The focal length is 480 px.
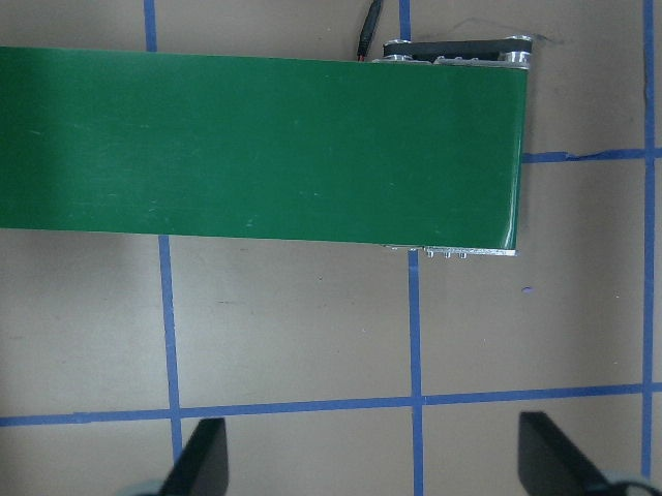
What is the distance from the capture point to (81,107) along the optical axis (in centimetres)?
39.0

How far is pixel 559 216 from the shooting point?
18.64 inches

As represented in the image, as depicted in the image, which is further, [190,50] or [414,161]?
[190,50]

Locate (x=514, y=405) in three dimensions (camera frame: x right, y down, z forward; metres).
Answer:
(0.181, 0.164, 0.488)

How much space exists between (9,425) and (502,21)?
2.070 feet

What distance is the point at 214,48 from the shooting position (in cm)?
45.3

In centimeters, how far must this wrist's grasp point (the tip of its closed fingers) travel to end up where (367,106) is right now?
29.1

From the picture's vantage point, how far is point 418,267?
1.557 feet

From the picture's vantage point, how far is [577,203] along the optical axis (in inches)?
18.61

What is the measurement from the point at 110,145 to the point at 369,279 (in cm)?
26.1

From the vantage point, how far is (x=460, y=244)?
403mm

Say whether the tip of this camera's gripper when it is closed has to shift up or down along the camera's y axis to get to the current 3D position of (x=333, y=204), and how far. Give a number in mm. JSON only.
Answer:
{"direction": "up", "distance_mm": 94}

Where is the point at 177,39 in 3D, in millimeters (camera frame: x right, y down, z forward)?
(-151, -195, 452)

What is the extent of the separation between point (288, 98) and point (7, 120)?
0.231 metres

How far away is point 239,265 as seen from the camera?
471 mm

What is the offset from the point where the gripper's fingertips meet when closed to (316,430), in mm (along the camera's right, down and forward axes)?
(-32, 129, 326)

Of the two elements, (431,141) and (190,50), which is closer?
(431,141)

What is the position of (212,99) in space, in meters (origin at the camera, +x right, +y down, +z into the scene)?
(-0.102, -0.119, 0.391)

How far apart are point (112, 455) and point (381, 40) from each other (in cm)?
49.1

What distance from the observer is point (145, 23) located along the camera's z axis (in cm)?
45.0

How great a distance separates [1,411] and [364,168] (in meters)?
0.437

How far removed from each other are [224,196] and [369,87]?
0.490ft

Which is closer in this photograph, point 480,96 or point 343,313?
point 480,96

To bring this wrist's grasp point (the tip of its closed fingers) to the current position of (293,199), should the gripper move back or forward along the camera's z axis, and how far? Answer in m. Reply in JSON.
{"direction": "forward", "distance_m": 0.237}

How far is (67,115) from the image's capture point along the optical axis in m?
0.390
